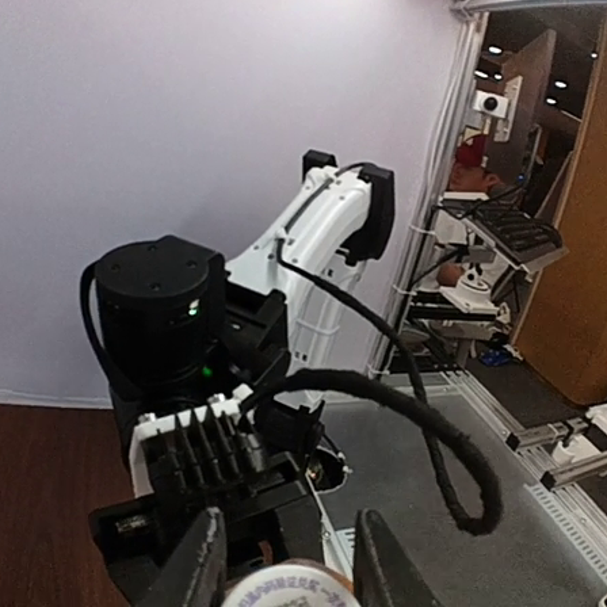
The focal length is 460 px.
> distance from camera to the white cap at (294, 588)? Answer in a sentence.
The camera is 0.077 meters from the white cap at (294, 588).
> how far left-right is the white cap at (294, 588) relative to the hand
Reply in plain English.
0.001 meters to the right to line up with the white cap at (294, 588).
